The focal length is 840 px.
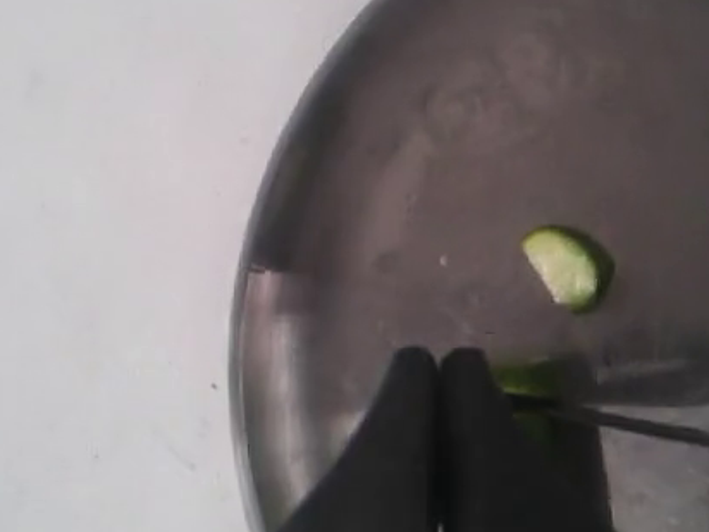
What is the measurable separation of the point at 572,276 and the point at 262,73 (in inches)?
4.23

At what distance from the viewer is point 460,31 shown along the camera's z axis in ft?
0.727

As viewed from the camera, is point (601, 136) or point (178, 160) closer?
point (601, 136)

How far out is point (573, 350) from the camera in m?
0.211

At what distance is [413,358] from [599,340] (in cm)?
11.0

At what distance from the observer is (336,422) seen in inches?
8.89

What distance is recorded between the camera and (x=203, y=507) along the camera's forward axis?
0.239 m

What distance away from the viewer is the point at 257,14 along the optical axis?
0.249m

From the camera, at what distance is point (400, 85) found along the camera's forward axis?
225 mm

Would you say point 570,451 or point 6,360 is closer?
point 570,451

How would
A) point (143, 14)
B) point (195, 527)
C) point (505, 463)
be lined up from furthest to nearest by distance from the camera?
point (143, 14) → point (195, 527) → point (505, 463)

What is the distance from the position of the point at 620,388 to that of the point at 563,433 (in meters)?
0.018

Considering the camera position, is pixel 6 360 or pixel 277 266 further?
pixel 6 360

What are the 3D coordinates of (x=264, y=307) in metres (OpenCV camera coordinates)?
(-0.023, 0.011, 0.226)

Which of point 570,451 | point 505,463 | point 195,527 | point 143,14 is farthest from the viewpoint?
point 143,14

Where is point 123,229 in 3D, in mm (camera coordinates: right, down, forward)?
(-67, -11, 255)

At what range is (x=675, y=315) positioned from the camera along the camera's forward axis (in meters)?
0.204

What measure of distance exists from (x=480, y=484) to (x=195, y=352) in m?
0.170

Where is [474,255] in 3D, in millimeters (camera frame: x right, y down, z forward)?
(31, -3, 220)

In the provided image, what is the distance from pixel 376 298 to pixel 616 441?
7.0cm

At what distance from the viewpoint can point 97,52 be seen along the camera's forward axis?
265mm

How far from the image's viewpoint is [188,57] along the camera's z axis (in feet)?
0.835

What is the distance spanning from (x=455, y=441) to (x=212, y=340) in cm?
15.9
